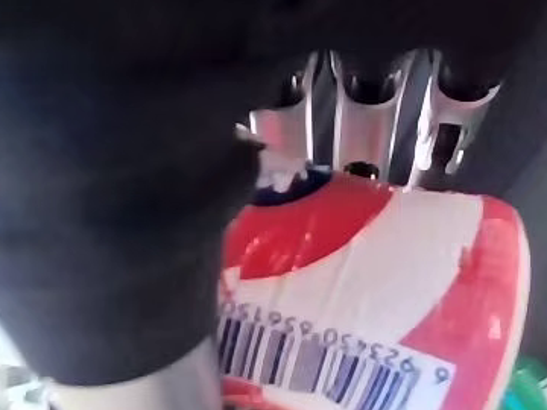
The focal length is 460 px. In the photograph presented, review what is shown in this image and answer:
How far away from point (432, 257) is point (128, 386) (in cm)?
6.2

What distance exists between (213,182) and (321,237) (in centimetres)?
3.9

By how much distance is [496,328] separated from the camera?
0.276ft

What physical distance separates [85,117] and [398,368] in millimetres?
71

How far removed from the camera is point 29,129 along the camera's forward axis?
0.051 m

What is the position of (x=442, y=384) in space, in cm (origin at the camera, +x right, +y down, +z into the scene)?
(3.3, 3.5, 8.5)

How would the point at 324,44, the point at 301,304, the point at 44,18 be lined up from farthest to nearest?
the point at 301,304
the point at 324,44
the point at 44,18

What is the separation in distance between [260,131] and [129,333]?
0.320ft

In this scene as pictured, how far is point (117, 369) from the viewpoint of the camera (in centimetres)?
7.3

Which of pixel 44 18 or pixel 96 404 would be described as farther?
pixel 96 404

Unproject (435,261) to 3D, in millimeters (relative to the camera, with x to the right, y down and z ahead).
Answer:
(33, 11, 91)

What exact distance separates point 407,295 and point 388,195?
23 millimetres

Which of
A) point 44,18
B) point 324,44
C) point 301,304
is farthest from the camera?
point 301,304

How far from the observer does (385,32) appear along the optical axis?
0.241ft

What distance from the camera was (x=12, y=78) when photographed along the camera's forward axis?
4.9 cm

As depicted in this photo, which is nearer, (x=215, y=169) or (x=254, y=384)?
(x=215, y=169)

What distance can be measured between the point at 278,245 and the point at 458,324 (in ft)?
0.129

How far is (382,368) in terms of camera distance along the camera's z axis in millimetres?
88

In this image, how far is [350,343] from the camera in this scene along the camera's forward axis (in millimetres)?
90

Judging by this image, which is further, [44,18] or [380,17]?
[380,17]

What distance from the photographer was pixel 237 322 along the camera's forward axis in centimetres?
9.5

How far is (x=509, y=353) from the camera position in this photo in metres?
0.083

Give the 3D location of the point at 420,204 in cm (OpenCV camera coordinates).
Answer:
(3.1, 0.0, 9.8)
